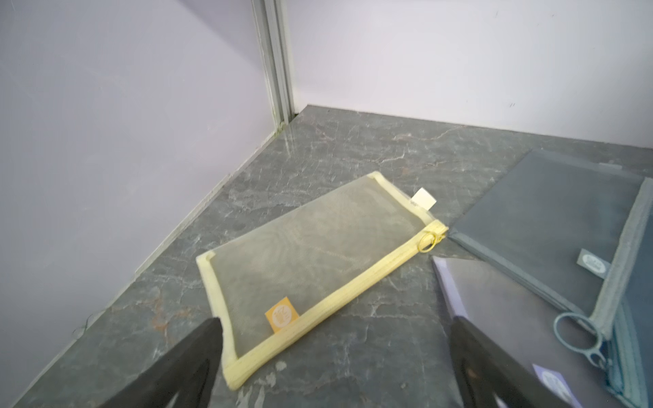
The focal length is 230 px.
[request] Need depth of the grey pouch at x=551, y=226 from the camera. (in metres) Round it.
[reply] 0.24 m
[request] Depth reading at the purple pouch at x=512, y=310? (in metres) Round it.
[reply] 0.18 m
[request] Which one's further back, the surface at x=456, y=322 or the yellow-edged pouch at x=318, y=254?
[reply] the yellow-edged pouch at x=318, y=254
[request] the surface at x=201, y=248 or the surface at x=215, y=393 nearer to camera
[reply] the surface at x=215, y=393
[request] Give me the depth of the surface at x=446, y=267. (in metres) Round it.
[reply] 0.21 m
[request] Which is closer to the camera if you compare the surface at x=410, y=58 and the surface at x=238, y=293?
[reply] the surface at x=238, y=293
